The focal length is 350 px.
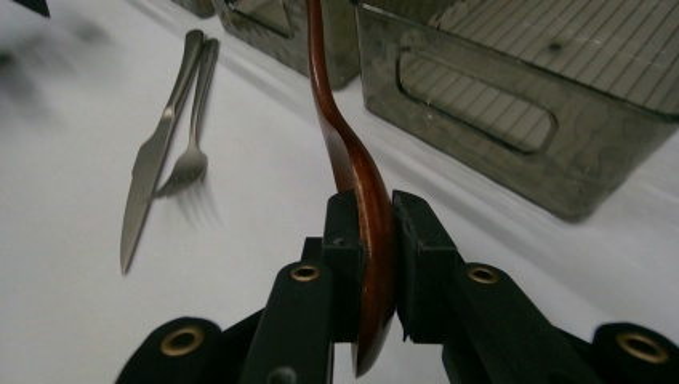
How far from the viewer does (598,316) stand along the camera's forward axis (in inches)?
5.96

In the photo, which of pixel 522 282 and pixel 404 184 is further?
pixel 404 184

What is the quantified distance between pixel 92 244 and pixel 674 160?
1.111 ft

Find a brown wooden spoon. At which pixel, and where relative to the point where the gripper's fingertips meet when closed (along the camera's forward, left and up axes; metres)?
(348, 160), offset (-0.012, 0.006, 0.016)

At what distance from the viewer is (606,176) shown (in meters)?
0.146

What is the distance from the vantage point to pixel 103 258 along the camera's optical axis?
204 millimetres

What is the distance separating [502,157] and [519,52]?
0.120 meters

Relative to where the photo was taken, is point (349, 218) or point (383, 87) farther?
point (383, 87)

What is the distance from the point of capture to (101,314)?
185mm

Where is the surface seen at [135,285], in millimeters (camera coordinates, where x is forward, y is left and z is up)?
(191, 112, -52)

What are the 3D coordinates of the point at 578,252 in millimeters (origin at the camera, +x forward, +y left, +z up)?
(168, -117, -29)

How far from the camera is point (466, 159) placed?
20.0 cm

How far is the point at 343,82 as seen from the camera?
25.0 centimetres

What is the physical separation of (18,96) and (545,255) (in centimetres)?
42.7

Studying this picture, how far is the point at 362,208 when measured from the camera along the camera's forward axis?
8.9 cm

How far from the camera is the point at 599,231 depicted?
6.80 inches

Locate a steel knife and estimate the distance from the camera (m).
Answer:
[148,172], 0.232 m

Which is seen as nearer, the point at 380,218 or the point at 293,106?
the point at 380,218

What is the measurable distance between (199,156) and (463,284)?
8.29 inches
